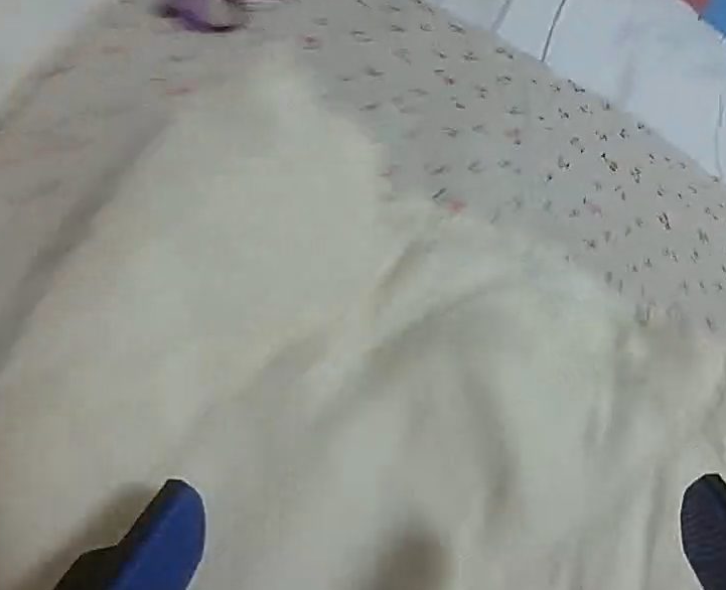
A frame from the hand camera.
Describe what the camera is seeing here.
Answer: A rumpled cream cloth lies over a pale fabric with a small scattered print, with the gripper's blue-and-black fingertips at the bottom and a blurry purple item near the top.
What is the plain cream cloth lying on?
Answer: It's lying on a pale fabric with a small scattered print.
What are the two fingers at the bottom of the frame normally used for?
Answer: They're used for gripping and picking up objects.
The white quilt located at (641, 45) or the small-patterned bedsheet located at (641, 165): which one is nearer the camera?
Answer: small-patterned bedsheet
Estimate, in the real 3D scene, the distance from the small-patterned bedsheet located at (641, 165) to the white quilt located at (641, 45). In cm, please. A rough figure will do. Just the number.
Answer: 23
